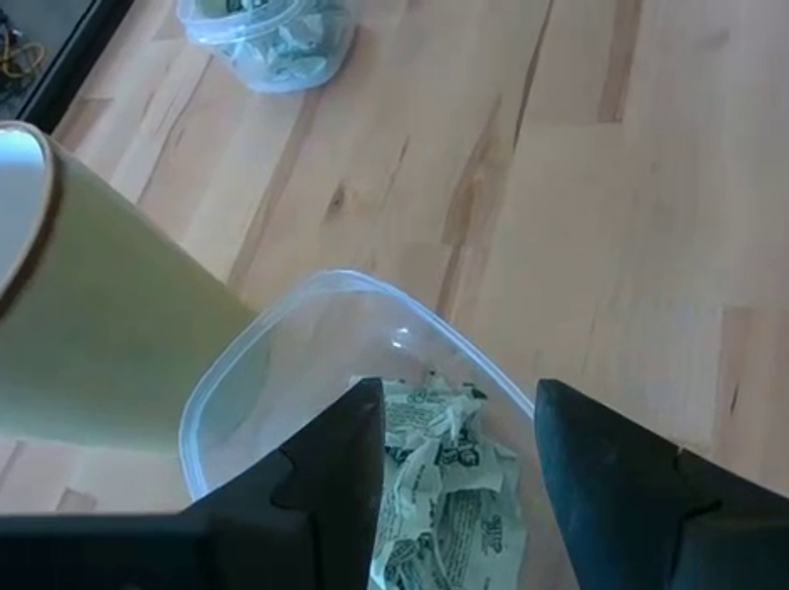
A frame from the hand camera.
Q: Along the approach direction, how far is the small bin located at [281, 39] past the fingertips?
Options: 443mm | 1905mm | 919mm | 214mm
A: 214mm
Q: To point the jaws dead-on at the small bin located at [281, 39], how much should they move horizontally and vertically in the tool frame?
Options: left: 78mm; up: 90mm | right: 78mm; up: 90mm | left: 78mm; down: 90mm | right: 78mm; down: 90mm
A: left: 78mm; up: 90mm
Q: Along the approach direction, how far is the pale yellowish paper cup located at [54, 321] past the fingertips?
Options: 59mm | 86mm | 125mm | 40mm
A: 40mm
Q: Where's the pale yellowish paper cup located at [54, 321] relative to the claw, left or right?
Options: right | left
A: left
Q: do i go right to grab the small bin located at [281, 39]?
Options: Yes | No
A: No
